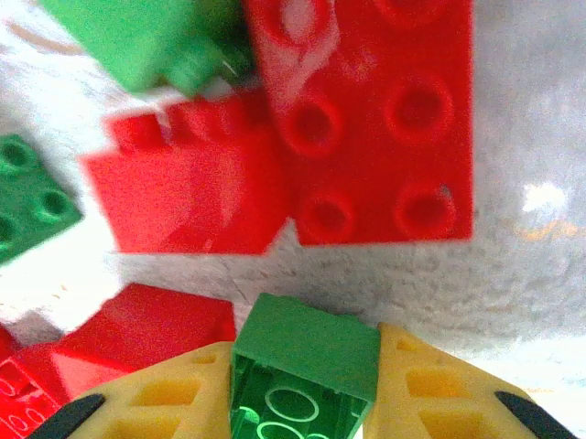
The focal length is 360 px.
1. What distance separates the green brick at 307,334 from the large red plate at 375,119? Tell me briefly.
Roughly 54 mm.
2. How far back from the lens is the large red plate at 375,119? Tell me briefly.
Approximately 54 mm.
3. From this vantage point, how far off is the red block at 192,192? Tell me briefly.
The camera is 57 mm from the red block at 192,192.
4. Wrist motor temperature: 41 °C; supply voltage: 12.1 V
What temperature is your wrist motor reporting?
41 °C
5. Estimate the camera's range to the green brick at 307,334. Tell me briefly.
Roughly 85 mm.
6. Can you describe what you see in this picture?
Red and green toy building bricks lie on a pale grey surface, with a green one between the yellow fingers of my gripper.
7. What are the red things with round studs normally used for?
Building toy models
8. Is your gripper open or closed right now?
It is partly open, with its fingers on either side of an object.
